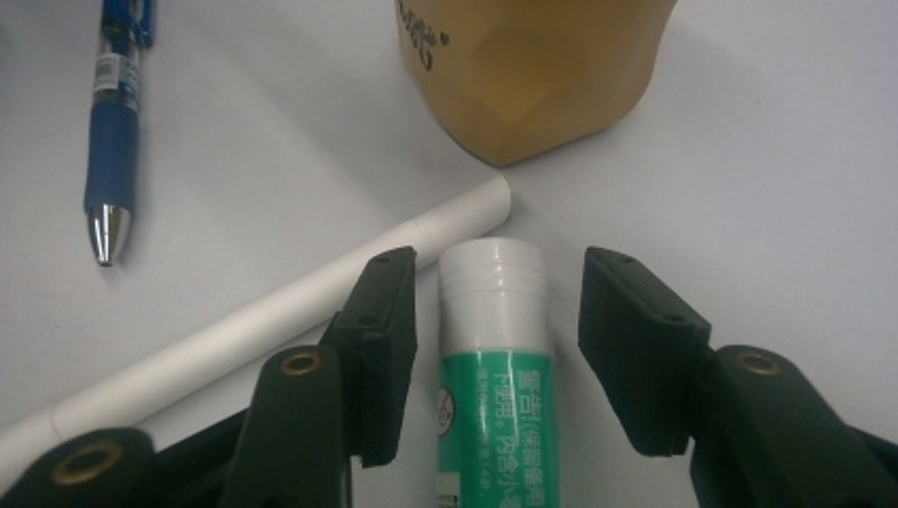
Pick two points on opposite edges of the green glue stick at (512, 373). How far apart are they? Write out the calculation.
True size ≈ 2.3 cm
Endpoints: (441, 373), (553, 373)
Apparent size = 553 - 441 = 112 px
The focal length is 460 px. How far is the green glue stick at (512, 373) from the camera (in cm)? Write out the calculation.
Depth = focal length × true size / apparent size = 460 × 2.3 / 112 = 9.4 cm
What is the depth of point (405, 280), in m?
0.09
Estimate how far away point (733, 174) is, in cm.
13.9
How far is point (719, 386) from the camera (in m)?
0.06
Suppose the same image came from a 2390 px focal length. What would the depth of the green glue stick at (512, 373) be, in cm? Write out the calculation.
Depth = focal length × true size / apparent size = 2390 × 2.3 / 112 = 49.1 cm
